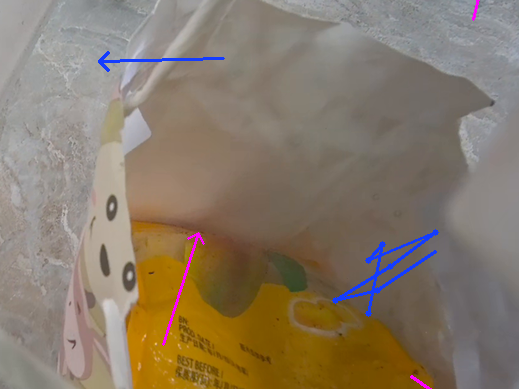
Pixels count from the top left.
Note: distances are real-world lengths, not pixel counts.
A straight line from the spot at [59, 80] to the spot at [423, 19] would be 426 mm long.
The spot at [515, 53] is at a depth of 505 mm.
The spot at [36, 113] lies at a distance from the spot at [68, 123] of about 56 mm.
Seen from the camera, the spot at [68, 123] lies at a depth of 491 mm.
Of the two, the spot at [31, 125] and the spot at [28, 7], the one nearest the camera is the spot at [31, 125].
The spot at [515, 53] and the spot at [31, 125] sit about 519 mm from each other.
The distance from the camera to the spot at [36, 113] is 504 mm.
